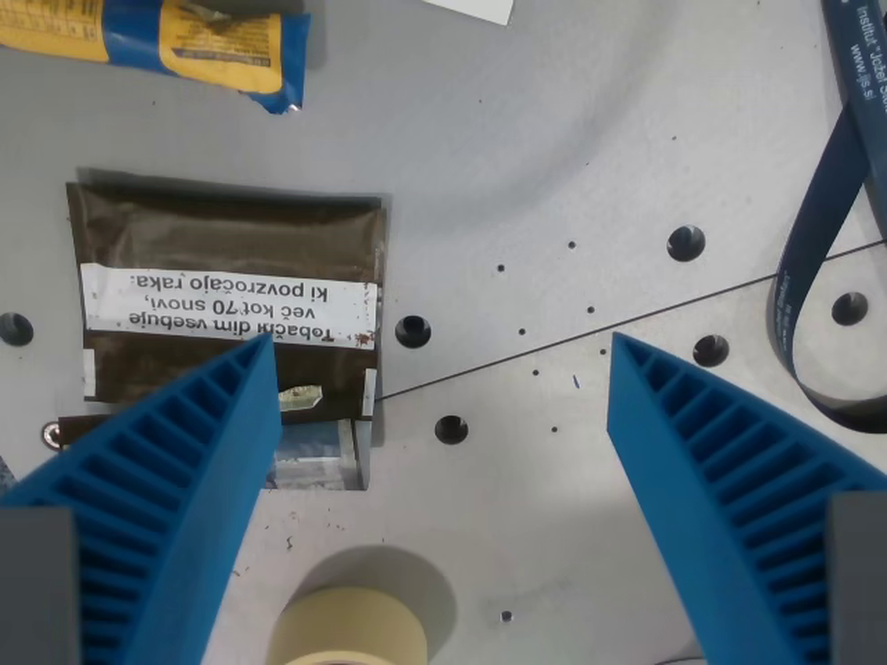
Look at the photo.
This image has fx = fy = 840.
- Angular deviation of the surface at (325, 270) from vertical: 86°
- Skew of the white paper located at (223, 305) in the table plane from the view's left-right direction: 5°
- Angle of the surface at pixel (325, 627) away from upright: 4°
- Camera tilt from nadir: 24°
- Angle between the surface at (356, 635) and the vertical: 5°
